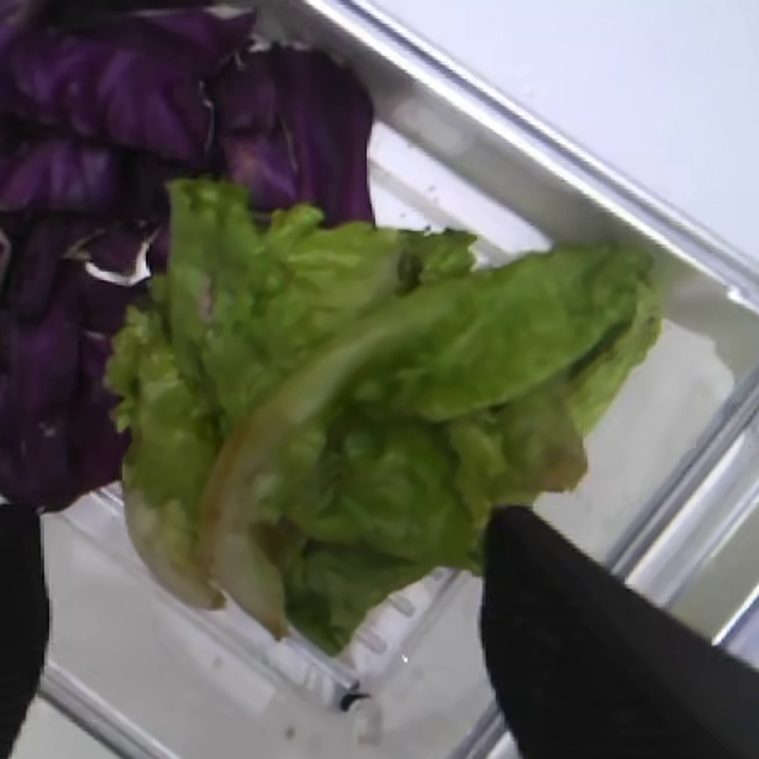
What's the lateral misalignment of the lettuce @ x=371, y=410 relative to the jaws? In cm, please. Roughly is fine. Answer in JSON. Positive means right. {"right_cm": 2}
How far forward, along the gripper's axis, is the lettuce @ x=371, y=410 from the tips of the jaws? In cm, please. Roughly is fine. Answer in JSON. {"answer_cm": 5}
